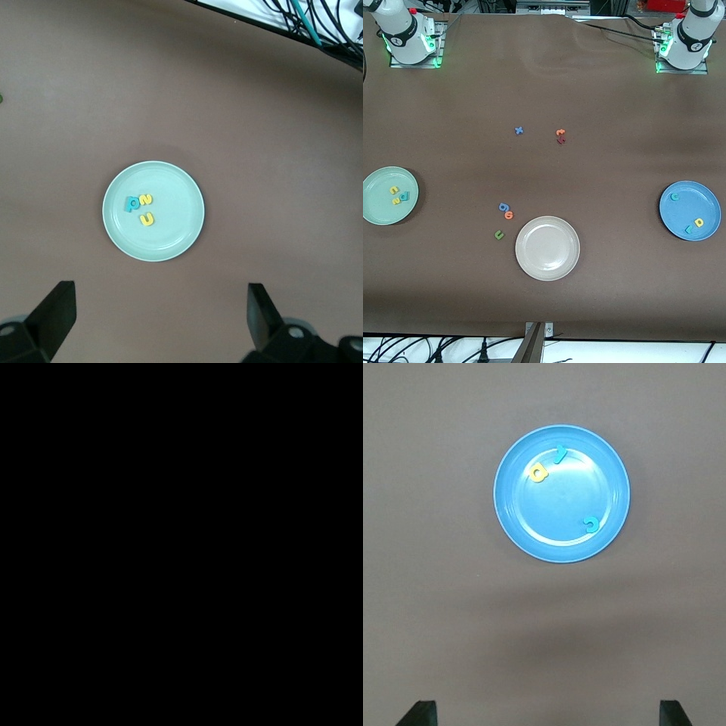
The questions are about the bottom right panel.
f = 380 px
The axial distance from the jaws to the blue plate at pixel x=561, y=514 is 41.5 cm.
